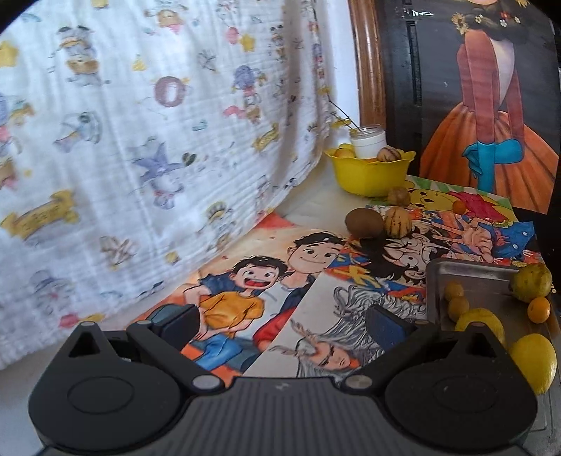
**Question:** How far into the scene is the white jar @ 368,140, counting from the camera in mm? A rough figure will do.
**Answer:** Close to 502 mm.

**Question:** What is the true 3D distance from the yellow bowl @ 370,174 to the metal tray @ 470,277 in mm? A rough figure will do.
**Answer:** Approximately 298 mm.

**Question:** depth from camera for the yellow bowl @ 370,174
Give it in mm. A rough figure will do.
**Answer:** Roughly 506 mm from the viewpoint.

**Question:** Tell me how far into the scene the metal tray @ 470,277 sits, measured from the camera. Give it in mm. A rough figure will do.
**Answer:** About 291 mm from the camera.

